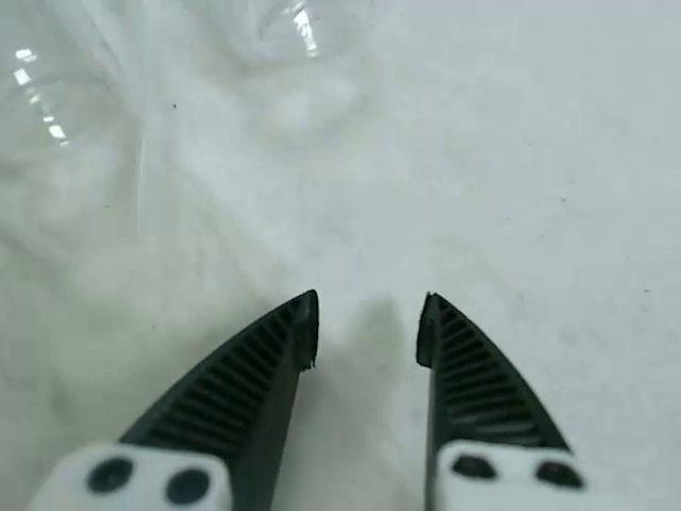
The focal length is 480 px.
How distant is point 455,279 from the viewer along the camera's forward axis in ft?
0.50

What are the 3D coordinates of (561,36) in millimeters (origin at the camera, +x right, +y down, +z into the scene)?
(72, -75, 165)

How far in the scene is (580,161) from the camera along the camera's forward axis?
16.0 centimetres

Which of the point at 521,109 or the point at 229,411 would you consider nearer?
the point at 229,411

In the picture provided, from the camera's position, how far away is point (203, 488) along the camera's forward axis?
0.07m

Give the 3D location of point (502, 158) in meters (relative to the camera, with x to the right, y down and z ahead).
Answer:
(0.051, -0.032, 0.159)

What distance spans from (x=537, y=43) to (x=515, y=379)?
0.12 metres

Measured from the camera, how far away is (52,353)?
14.8cm

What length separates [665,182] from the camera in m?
0.16

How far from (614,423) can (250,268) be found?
0.12m

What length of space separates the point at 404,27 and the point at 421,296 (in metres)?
0.09

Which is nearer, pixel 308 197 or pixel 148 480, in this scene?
pixel 148 480

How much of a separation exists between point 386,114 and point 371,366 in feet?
0.27

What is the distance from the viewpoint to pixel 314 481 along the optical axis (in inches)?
5.70

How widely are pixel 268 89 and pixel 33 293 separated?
0.322ft

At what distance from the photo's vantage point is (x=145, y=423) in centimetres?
8.7

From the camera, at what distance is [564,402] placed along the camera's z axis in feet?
0.49

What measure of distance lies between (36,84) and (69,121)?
16 millimetres

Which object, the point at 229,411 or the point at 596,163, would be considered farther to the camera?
the point at 596,163

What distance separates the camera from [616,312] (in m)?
0.15

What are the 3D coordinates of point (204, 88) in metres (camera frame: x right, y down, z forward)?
(-0.048, -0.055, 0.159)
